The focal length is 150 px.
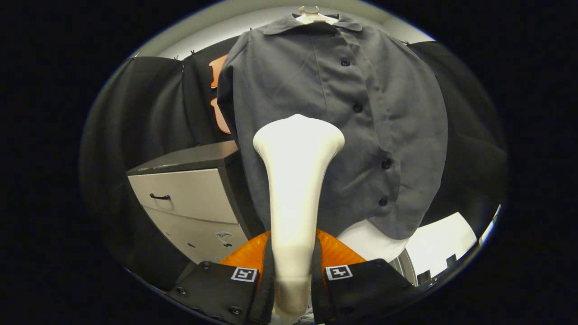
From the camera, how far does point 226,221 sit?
305 mm

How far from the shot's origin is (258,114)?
0.705ft

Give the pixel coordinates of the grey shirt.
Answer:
(334, 122)

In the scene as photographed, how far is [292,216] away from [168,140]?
44.63 inches

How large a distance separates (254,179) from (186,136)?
42.51 inches

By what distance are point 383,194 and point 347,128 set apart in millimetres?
140

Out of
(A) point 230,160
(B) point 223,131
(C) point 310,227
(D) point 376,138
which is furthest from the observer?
(B) point 223,131

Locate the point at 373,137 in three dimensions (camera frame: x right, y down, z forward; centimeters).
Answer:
(12.2, -5.4, 19.6)

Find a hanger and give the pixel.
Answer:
[312, 14]

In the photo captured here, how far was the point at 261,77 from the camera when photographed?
19.8 centimetres

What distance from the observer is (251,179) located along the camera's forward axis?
0.24 metres

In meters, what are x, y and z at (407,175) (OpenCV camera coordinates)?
(0.218, 0.016, 0.222)

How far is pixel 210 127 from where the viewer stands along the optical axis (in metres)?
0.99

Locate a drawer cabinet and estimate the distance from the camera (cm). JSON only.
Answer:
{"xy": [189, 198], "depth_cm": 29.2}

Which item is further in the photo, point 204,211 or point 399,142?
point 204,211

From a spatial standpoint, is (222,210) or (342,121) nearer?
(342,121)

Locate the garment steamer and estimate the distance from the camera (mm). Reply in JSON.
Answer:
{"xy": [295, 181], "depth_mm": 124}

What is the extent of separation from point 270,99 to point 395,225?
366mm

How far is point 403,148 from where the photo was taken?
206 millimetres

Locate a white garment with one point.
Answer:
(370, 243)

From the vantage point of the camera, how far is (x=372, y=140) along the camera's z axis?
0.20 m

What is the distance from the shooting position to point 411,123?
189 mm
